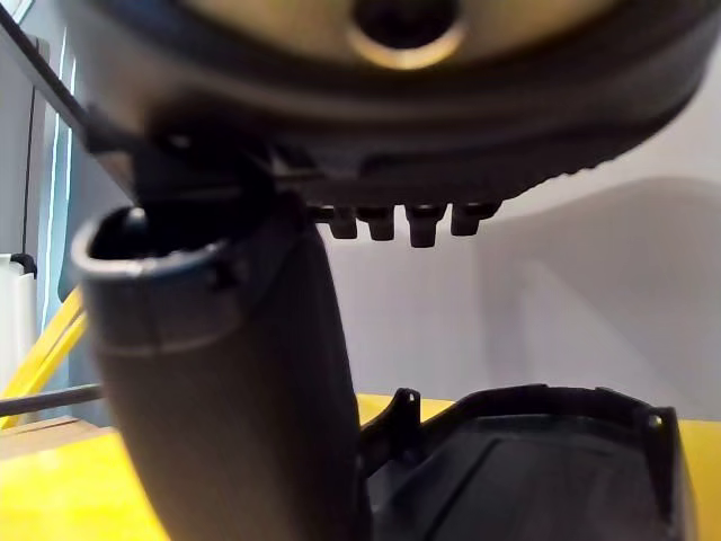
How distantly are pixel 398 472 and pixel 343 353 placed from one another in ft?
0.360

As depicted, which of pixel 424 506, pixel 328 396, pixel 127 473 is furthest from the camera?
pixel 127 473

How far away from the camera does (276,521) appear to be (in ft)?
0.210

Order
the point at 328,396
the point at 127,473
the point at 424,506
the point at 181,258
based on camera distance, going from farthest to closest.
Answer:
1. the point at 127,473
2. the point at 424,506
3. the point at 328,396
4. the point at 181,258

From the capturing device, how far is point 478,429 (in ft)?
0.661

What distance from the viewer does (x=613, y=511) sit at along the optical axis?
129mm

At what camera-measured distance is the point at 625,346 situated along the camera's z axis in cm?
21.5

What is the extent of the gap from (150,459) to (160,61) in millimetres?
65

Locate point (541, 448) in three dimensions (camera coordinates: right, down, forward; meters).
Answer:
(0.095, 0.094, 0.186)

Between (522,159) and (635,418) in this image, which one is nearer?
(522,159)

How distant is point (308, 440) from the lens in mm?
67

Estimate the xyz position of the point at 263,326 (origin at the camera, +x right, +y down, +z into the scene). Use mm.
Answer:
(-17, 8, 57)

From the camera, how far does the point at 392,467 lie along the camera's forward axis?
0.162 metres

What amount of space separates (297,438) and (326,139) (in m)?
0.054

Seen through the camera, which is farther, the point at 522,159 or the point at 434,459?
the point at 434,459

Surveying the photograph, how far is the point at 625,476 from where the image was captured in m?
0.145

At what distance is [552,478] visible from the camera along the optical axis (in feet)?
0.532

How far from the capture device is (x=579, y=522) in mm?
129

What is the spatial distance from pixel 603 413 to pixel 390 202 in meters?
0.193

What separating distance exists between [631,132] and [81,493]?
288 mm

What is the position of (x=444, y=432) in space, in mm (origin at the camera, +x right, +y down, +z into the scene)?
(44, 89, 194)

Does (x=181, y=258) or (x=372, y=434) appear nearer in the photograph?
(x=181, y=258)
